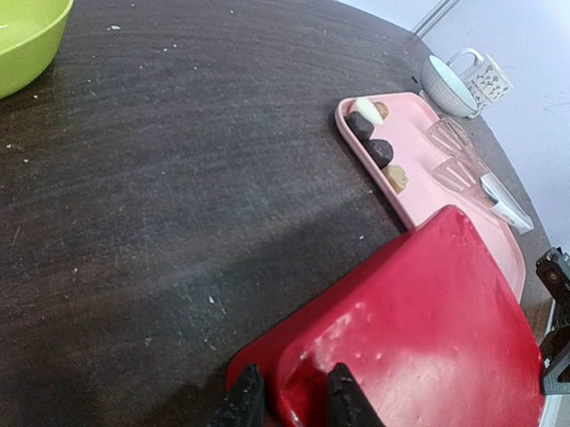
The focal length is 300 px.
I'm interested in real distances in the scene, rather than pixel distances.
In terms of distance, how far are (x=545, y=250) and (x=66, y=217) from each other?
2.515 ft

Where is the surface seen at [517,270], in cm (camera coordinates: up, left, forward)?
(-6.8, -31.5, 33.8)

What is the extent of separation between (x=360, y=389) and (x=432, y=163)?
0.317 metres

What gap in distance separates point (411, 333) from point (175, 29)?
29.4cm

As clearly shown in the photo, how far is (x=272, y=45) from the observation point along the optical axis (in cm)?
27.9

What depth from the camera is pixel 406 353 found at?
0.110m

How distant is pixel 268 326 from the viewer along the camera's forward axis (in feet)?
0.516

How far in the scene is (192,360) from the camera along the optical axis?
5.13 inches

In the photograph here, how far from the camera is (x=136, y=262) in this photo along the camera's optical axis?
13.7 centimetres

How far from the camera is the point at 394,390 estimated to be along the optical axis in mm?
100

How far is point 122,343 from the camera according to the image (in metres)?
0.117

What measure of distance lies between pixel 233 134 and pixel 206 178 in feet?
0.144

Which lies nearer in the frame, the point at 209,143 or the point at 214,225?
the point at 214,225

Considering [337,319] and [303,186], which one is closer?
[337,319]

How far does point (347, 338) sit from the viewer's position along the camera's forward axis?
0.331ft

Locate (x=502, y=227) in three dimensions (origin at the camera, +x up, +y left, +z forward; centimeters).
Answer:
(-0.7, -30.5, 36.4)

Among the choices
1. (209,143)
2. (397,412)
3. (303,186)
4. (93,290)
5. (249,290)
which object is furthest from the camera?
(303,186)
